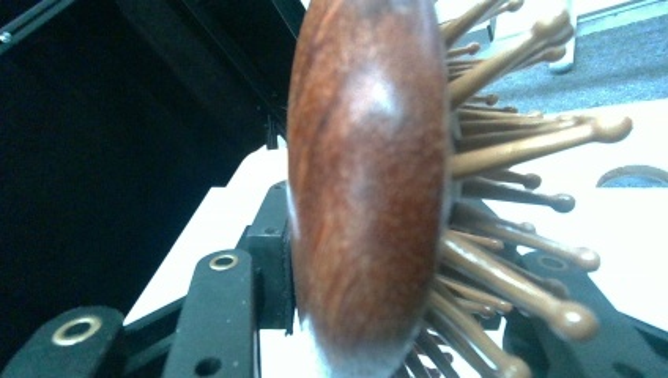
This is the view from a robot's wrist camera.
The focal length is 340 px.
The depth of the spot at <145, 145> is 117.2 centimetres.
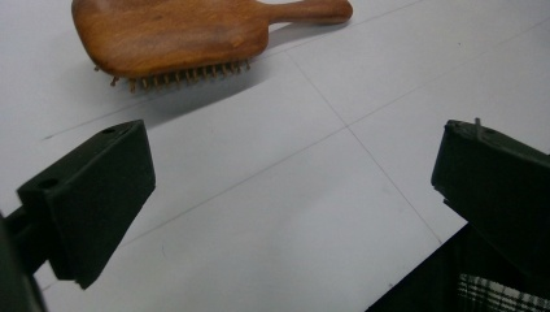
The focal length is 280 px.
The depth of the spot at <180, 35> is 18.7 centimetres.
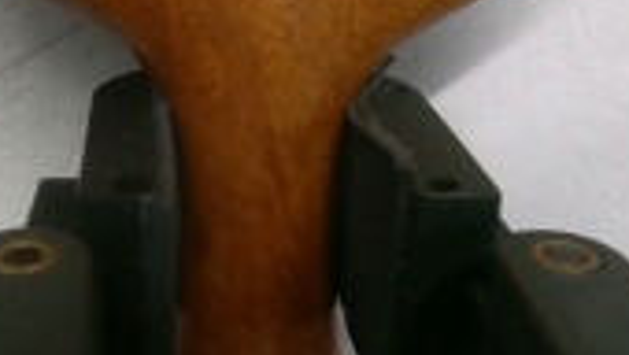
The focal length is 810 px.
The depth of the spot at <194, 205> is 9.0 centimetres.
